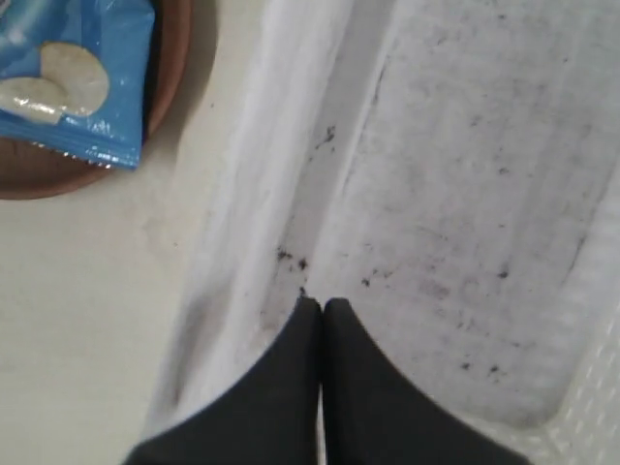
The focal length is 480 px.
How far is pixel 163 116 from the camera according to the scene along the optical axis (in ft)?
0.56

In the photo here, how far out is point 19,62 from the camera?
0.15m

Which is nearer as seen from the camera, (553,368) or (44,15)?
(44,15)

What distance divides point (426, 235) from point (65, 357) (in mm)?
165

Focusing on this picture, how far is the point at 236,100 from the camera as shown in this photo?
7.31 inches

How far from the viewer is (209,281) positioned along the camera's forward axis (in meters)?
0.20

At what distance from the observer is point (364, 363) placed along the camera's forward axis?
3.33 inches

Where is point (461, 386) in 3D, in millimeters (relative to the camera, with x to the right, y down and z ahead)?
(62, 70, 195)

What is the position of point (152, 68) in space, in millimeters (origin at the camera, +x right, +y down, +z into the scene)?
(-55, -51, 170)

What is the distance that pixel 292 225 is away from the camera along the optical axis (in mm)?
191

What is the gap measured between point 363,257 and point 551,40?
10.4 centimetres

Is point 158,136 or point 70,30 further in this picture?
point 158,136

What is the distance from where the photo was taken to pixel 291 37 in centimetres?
18.0

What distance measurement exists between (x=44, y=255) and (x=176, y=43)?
10.9 centimetres

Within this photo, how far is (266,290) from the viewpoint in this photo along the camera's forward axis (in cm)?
19.7

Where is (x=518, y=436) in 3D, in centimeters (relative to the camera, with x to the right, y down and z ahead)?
(8.5, 9.1, 19.6)

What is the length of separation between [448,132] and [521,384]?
0.343 ft

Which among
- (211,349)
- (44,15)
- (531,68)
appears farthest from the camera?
(211,349)

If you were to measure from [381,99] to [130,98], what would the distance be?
0.09 meters

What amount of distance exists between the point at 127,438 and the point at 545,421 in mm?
179

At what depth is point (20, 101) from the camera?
15.8 centimetres

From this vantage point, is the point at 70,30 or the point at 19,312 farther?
the point at 19,312

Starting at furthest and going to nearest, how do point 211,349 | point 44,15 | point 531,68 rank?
1. point 211,349
2. point 531,68
3. point 44,15
